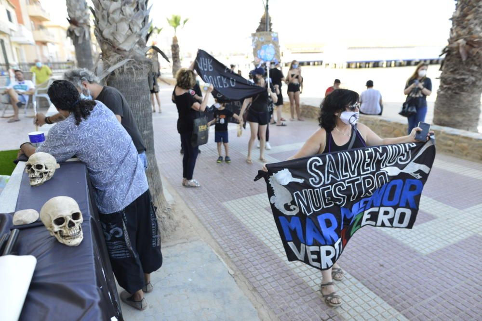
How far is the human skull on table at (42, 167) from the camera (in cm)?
192.3
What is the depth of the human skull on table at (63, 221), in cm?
140.4
